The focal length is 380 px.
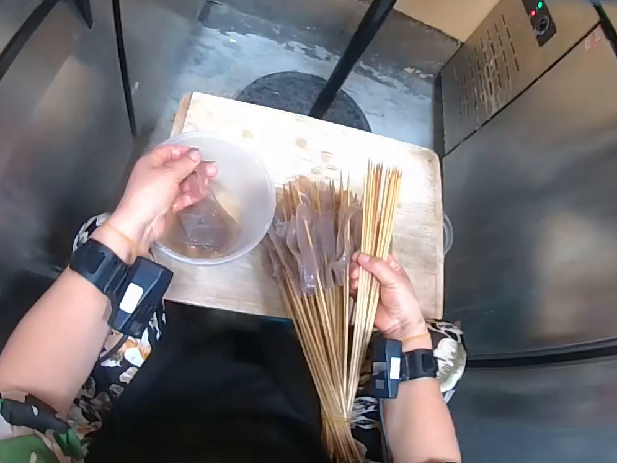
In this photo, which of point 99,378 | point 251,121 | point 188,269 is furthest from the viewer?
point 251,121

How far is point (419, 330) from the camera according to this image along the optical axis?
1.476 ft

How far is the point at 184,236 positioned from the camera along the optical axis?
1.690ft

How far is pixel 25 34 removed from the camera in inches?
8.65

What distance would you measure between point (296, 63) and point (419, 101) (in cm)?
47.5

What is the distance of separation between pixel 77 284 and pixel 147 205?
103mm

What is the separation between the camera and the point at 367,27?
0.645 metres

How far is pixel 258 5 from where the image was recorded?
3.468 ft

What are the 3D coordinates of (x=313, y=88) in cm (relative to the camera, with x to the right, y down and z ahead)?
(1.5, -41.9, 106.8)

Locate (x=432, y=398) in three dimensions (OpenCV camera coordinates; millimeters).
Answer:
(146, 201, 408)

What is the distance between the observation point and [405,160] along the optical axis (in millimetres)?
687

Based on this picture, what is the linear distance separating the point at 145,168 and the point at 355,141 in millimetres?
412

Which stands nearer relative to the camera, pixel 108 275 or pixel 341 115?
pixel 108 275

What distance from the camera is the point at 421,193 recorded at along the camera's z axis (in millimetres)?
680

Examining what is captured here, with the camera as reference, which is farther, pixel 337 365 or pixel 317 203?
pixel 317 203

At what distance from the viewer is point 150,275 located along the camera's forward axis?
0.990 ft

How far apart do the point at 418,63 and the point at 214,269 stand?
1.096 m

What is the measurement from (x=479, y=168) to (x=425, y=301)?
476mm

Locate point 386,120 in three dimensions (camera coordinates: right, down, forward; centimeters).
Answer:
(25.9, -36.1, 120.4)

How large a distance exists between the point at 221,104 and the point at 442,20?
0.833m

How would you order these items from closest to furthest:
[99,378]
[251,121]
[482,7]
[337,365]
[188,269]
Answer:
1. [99,378]
2. [337,365]
3. [188,269]
4. [251,121]
5. [482,7]

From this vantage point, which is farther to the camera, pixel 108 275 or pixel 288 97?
pixel 288 97

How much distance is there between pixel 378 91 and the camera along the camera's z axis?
4.062 feet
